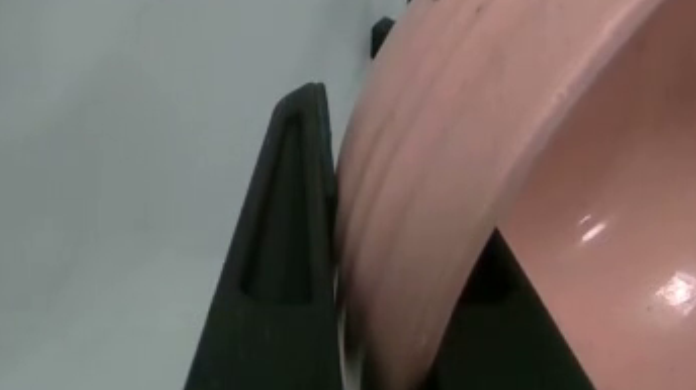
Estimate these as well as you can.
Input: Checking: how far is the surface at (490, 27) from my camera right now?
a. 2 inches b. 3 inches
Output: b.
Input: The bowl at (630, 122): more than 10 inches from the lens or not?
a. Yes b. No
Output: b.
Input: The surface at (332, 184) vs the surface at (462, 140): is the first one nearer the camera?
a. Yes b. No
Output: b.
Input: Could you work out the distance between the bowl at (630, 122) and the surface at (462, 140)?
a. 6 inches b. 11 inches c. 4 inches d. 2 inches
Output: c.
Input: The surface at (361, 298) or the surface at (132, 29), farther from camera?
a. the surface at (132, 29) b. the surface at (361, 298)
Output: a.
Input: What distance separates the surface at (579, 332) from the surface at (490, 27)?
a. 4 inches b. 2 inches
Output: a.
Input: Distance from the surface at (124, 51) to the surface at (332, 184)?
a. 1 inch b. 2 inches c. 3 inches d. 4 inches
Output: d.
